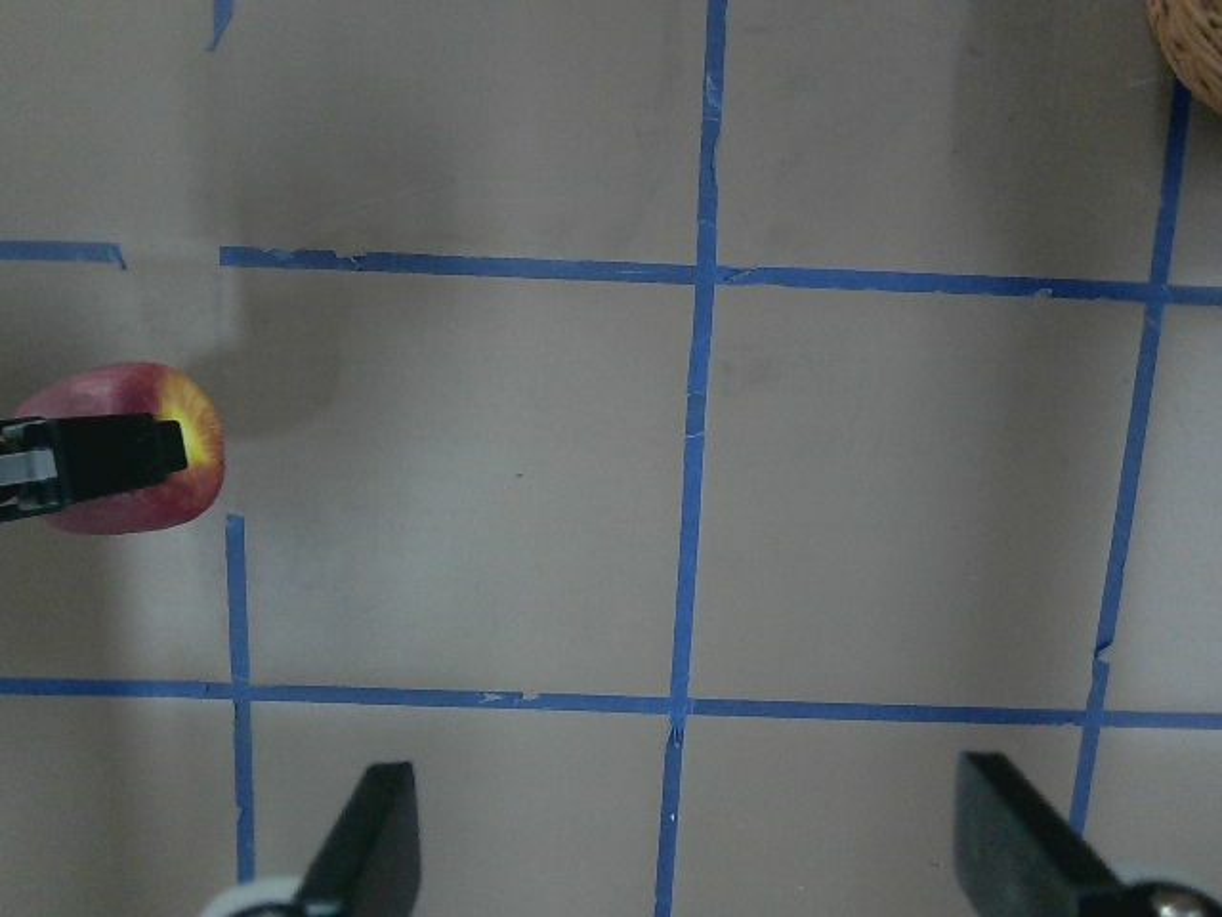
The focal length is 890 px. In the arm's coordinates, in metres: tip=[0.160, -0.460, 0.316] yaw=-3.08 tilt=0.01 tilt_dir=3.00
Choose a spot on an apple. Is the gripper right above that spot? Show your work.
Apple: at (155, 390)
Going straight down, the gripper lands at: (633, 498)
Offset right in the image ≈ -0.205 m
Offset up in the image ≈ 0.066 m
Image right, in the arm's axes = (cos(yaw), sin(yaw)) = (cos(-3.08), sin(-3.08)) = (-0.998, -0.062)
Image up, in the arm's axes = (-sin(yaw), cos(yaw)) = (0.062, -0.998)
Move = offset right · image right + offset up · image up = -0.205 · (-0.998, -0.062) + 0.066 · (0.062, -0.998) = (0.209, -0.053) m
Goal = tip + move = (0.160, -0.460) + (0.209, -0.053) = (0.369, -0.513) m
Distance to move = √(0.209² + (-0.053)²) = 0.216 m
Lined up (within 0.02 m)? 0.216 ≥ 0.02, so no
